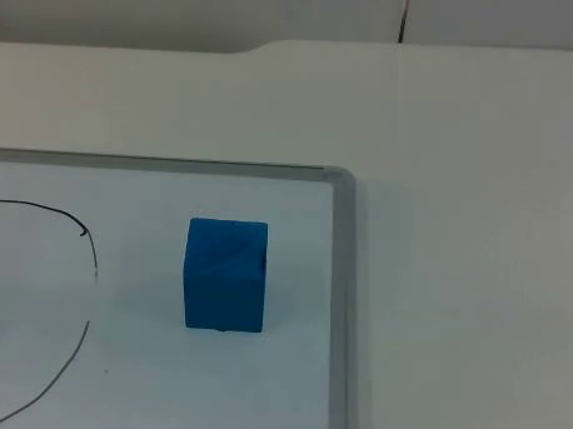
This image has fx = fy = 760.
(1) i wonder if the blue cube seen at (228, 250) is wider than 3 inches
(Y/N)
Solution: N
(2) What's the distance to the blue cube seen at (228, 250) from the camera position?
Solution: Roughly 45.5 centimetres from the viewpoint.
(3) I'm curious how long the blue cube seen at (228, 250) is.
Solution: Around 6.8 centimetres long.
